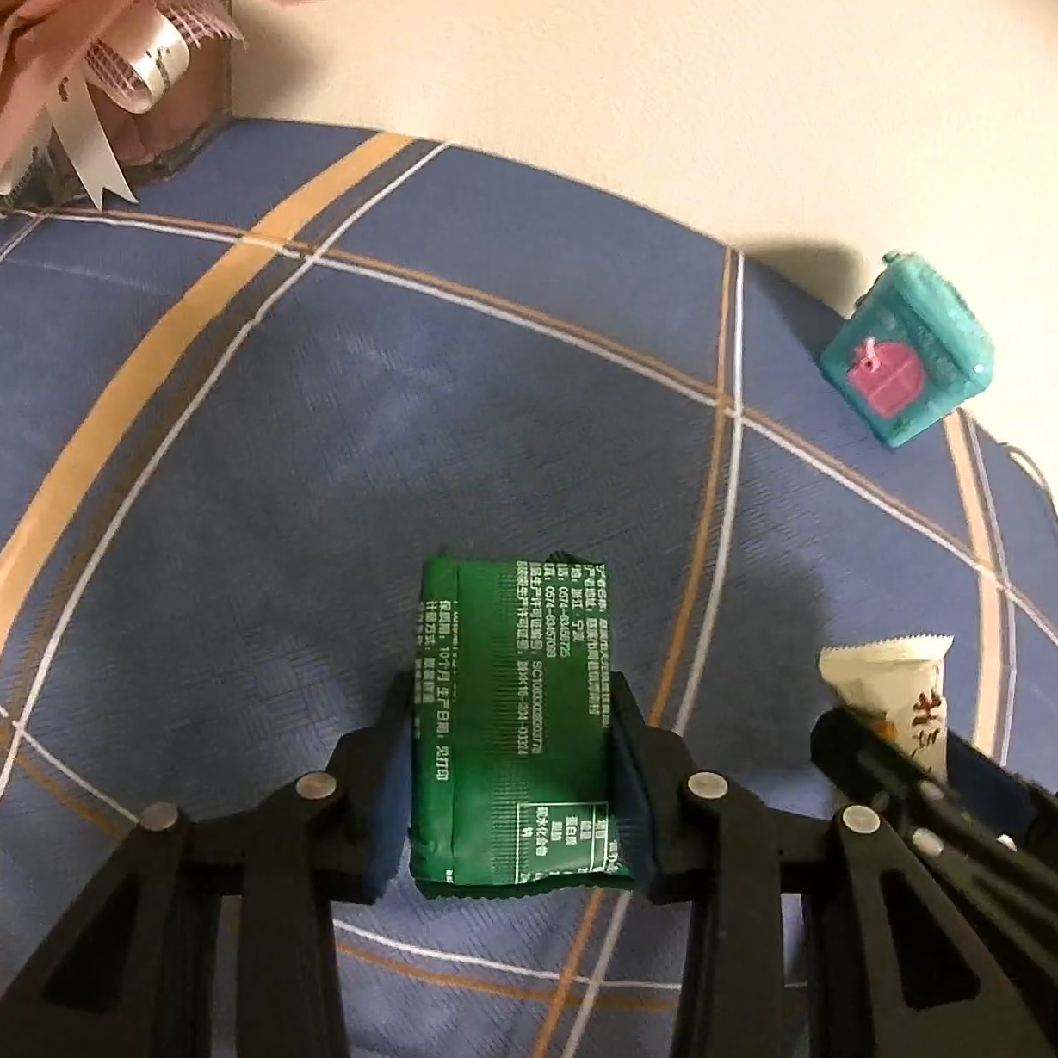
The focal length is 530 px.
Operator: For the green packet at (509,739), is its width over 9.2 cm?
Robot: no
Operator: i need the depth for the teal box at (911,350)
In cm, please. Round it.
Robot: 19 cm
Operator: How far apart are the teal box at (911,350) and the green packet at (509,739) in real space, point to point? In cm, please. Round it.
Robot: 26 cm
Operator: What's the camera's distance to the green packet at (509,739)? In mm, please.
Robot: 99 mm
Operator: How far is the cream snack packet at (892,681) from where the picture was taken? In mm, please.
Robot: 119 mm
